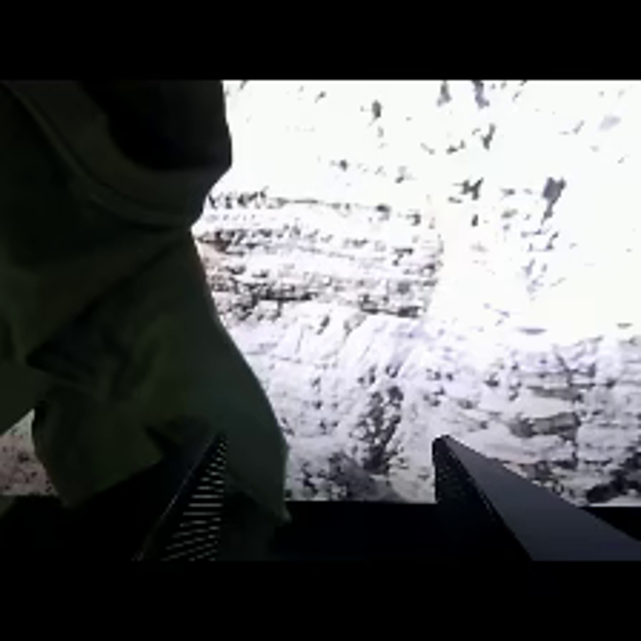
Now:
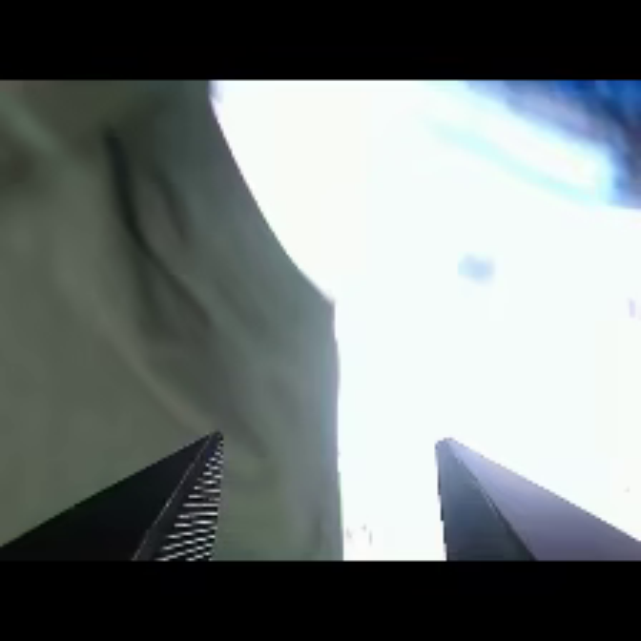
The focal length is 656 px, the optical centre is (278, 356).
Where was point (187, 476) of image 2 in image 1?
on the gripper
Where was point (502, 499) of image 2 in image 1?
on the gripper
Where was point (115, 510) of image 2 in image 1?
on the gripper
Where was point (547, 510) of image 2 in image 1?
on the gripper
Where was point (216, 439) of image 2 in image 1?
on the gripper
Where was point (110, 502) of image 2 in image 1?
on the gripper
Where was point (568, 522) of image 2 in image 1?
on the gripper
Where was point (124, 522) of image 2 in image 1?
on the gripper
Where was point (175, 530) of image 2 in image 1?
on the gripper
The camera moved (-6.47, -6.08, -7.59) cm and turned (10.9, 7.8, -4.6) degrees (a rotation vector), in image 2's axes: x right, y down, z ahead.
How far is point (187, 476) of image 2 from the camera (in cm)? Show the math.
In image 1: it moves with the camera, so can't triangulate
Estimated depth ≈ 13.4 cm
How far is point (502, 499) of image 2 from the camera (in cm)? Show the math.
In image 1: it moves with the camera, so can't triangulate
Estimated depth ≈ 12.2 cm
